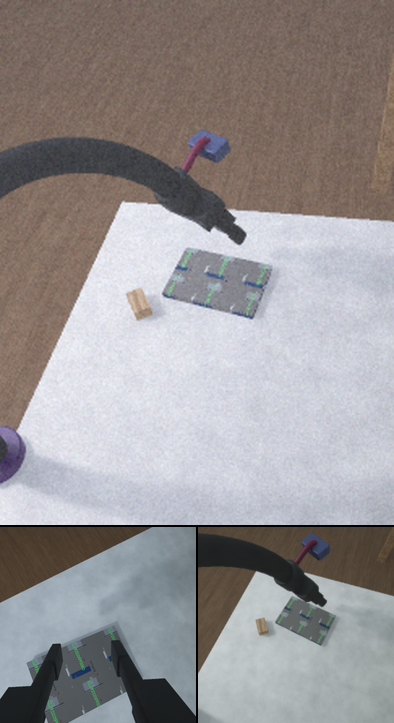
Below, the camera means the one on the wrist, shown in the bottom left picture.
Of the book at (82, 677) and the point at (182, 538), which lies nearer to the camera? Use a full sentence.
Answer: Between the book at (82, 677) and the point at (182, 538), the one that comes first in depth is the book at (82, 677).
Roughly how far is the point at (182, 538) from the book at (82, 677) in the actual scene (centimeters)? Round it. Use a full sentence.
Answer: distance from the point at (182, 538) to the book at (82, 677) is roughly 43 centimeters
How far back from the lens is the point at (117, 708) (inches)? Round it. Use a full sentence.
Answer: The point at (117, 708) sits 10 inches from the camera.
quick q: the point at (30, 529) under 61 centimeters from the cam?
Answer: No.
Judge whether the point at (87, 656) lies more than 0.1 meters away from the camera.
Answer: Yes.
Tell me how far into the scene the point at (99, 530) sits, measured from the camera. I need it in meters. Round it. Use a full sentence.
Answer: Looking through the camera, the point at (99, 530) is about 1.43 meters away.
